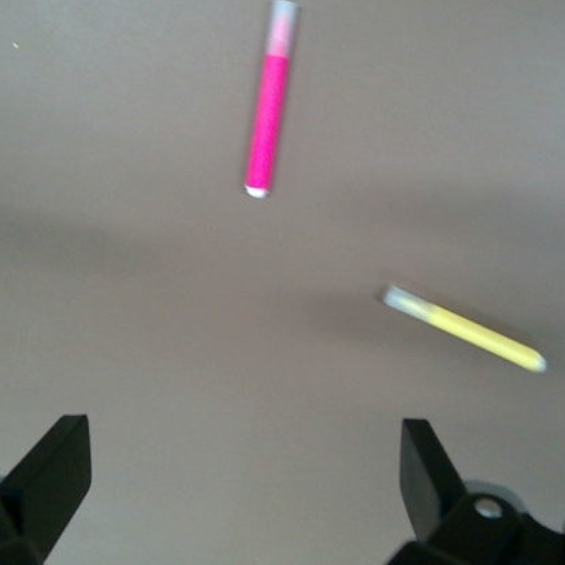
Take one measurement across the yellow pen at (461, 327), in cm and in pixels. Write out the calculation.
Physical size ≈ 14.0 cm
Endpoints: (383, 293), (545, 365)
Size in pixels = sqrt((545 - 383)^2 + (365 - 293)^2) = 177 px
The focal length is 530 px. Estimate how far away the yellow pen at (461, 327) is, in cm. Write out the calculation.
Depth = focal length * physical size / size in pixels = 530 * 14.0 / 177 = 41.9 cm
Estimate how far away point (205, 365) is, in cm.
43.5
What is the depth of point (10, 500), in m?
0.113
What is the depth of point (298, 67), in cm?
36.5
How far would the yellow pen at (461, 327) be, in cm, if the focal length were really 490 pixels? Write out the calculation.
Depth = focal length * physical size / size in pixels = 490 * 14.0 / 177 = 38.8 cm
